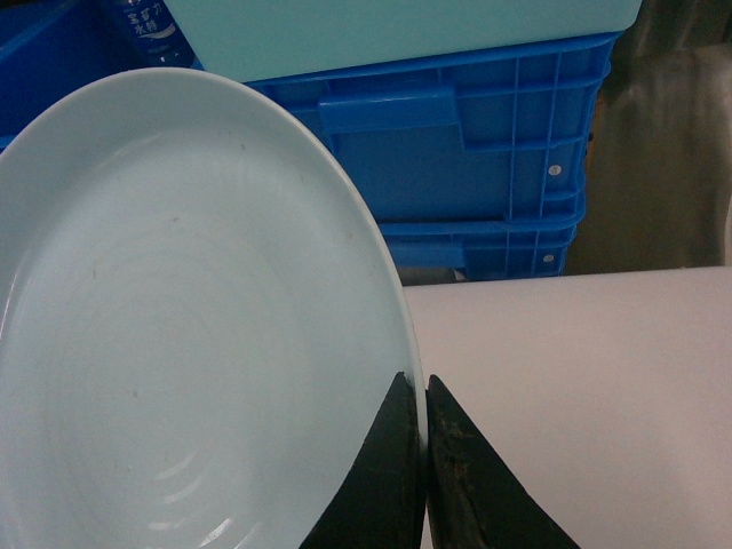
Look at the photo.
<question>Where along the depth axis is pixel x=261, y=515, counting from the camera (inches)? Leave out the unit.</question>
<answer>4.6</answer>
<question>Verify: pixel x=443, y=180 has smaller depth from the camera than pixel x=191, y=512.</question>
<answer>No.</answer>
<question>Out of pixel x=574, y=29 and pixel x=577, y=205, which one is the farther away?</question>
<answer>pixel x=577, y=205</answer>
